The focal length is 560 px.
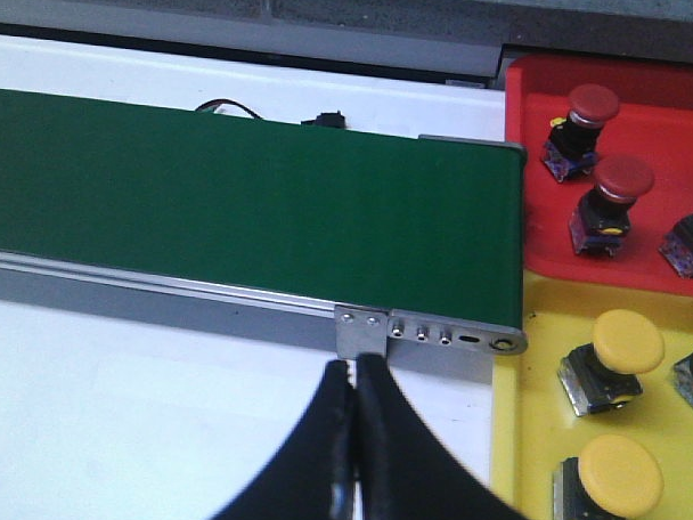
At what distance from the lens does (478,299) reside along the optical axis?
0.331 meters

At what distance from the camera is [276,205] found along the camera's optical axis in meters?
0.377

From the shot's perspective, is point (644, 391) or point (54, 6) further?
point (54, 6)

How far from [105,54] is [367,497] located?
2.039 feet

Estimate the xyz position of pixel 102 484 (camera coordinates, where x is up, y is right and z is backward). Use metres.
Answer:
(-0.135, -0.148, -0.346)

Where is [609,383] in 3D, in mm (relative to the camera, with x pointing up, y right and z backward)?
(-71, 152, -328)

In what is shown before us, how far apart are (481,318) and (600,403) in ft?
0.286

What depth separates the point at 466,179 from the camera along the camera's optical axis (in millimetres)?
386

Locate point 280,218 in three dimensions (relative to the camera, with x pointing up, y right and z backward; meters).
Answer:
(0.028, -0.043, -0.370)

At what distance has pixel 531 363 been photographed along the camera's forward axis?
1.247ft

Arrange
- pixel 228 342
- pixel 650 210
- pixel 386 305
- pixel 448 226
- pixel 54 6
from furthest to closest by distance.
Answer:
pixel 54 6 → pixel 650 210 → pixel 228 342 → pixel 448 226 → pixel 386 305

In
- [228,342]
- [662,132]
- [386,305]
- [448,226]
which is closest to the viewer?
[386,305]

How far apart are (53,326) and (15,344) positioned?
2.6 cm

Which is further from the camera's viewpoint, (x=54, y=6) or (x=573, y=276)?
(x=54, y=6)

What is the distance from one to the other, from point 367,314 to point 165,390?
0.496 ft

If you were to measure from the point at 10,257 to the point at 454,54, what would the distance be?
1.350ft

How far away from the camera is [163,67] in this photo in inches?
22.73

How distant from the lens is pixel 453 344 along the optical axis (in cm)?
33.8

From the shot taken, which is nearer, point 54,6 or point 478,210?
point 478,210

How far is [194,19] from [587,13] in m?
0.365

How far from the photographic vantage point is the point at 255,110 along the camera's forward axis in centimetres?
53.8

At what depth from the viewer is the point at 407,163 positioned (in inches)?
15.60

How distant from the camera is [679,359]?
0.358m
